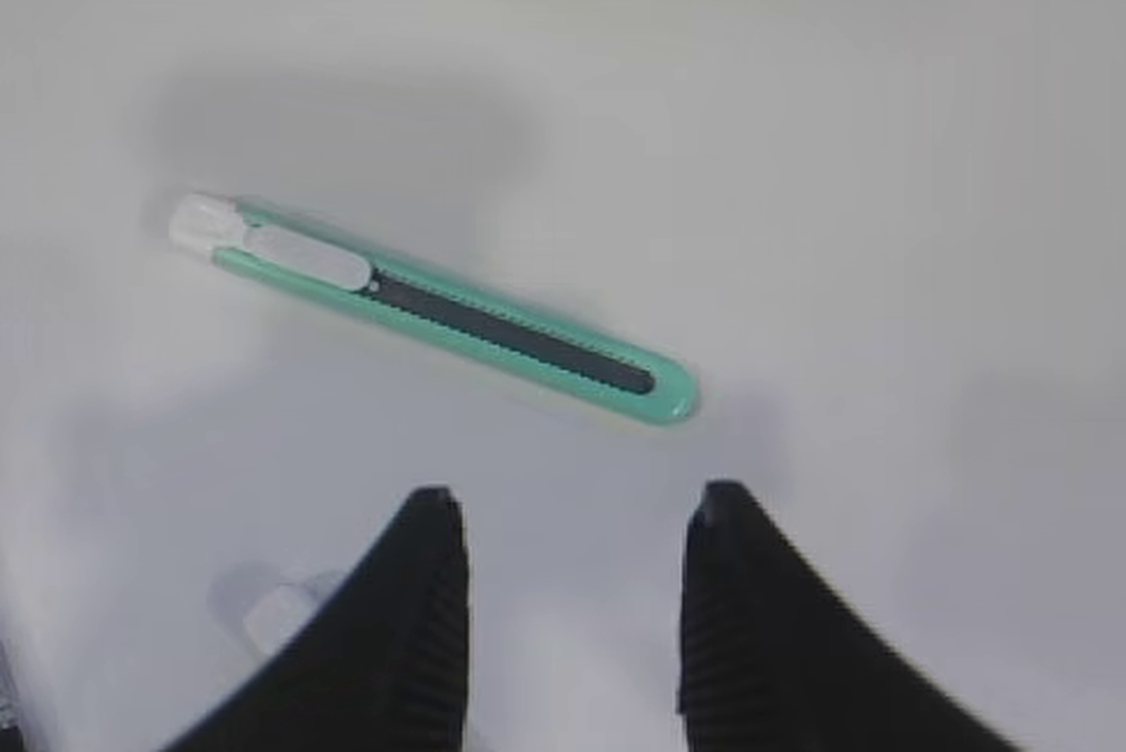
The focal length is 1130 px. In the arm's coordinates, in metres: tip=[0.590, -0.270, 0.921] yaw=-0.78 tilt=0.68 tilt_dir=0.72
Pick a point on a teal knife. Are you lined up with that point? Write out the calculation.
Teal knife: pixel (438, 313)
Going straight down, the gripper lands at: (522, 544)
Gap right in the picture ≈ -0.020 m
Gap up in the picture ≈ 0.053 m
Picture right, in the arm's axes = (cos(yaw), sin(yaw)) = (cos(-0.78), sin(-0.78)) = (0.711, -0.703)
Picture up, in the arm's axes = (-sin(yaw), cos(yaw)) = (0.703, 0.711)
Move = gap right × picture right + gap up × picture up = -0.020 × (0.711, -0.703) + 0.053 × (0.703, 0.711) = (0.023, 0.052) m
Goal = tip + move = (0.590, -0.270) + (0.023, 0.052) = (0.613, -0.218) m
Length of the move = √(0.023² + 0.052²) = 0.057 m
Lined up (within 0.02 m)? 0.057 ≥ 0.02, so no
